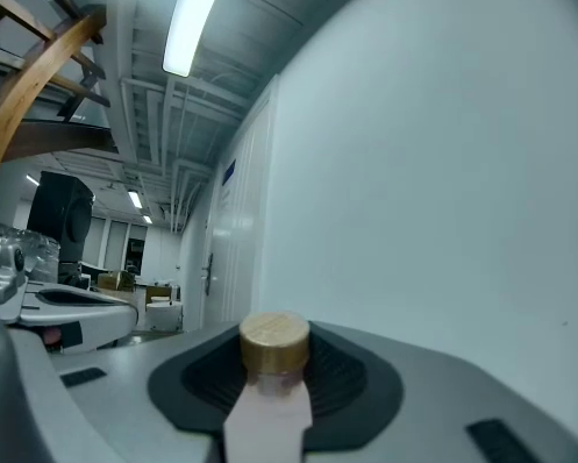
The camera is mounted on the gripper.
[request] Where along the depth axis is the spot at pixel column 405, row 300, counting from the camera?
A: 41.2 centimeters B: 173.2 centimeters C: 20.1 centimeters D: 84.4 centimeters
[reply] C: 20.1 centimeters
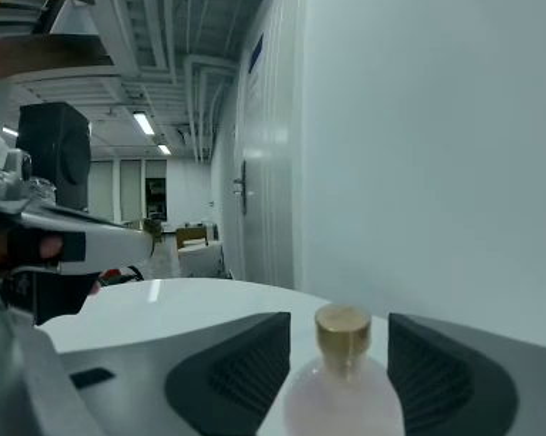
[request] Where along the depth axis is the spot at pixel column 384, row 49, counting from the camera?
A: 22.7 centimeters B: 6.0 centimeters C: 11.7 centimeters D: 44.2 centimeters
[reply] A: 22.7 centimeters
